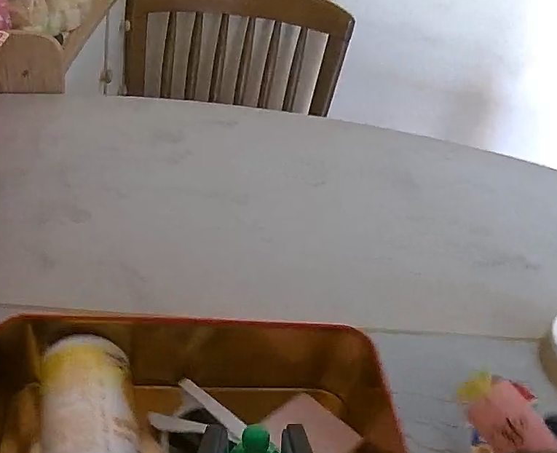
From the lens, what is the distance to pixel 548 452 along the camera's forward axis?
0.397 ft

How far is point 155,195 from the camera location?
432 mm

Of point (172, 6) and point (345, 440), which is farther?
point (172, 6)

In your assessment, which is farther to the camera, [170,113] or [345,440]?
[170,113]

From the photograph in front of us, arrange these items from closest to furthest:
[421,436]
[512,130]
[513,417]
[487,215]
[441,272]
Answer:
[513,417] → [421,436] → [441,272] → [487,215] → [512,130]

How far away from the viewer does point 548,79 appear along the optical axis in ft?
4.170

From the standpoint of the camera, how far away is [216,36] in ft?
3.609

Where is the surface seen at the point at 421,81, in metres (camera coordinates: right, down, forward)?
(0.346, -0.357, 1.265)

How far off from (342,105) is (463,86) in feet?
1.021

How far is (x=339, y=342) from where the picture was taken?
0.268m

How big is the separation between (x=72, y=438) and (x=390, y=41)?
1178 mm

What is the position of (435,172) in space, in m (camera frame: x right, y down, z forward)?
(0.164, -0.059, 0.556)

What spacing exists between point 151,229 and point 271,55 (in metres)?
0.824

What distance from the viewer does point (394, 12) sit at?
1.154 metres

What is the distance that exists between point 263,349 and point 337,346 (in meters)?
0.038

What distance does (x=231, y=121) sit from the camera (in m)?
0.555

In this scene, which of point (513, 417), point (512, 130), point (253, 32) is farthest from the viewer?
point (512, 130)

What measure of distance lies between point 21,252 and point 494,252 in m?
0.390

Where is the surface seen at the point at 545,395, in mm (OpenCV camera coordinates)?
(190, 112, 337)

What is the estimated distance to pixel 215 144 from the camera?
1.679 ft

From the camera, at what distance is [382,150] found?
1.864 feet

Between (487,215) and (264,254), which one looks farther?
(487,215)
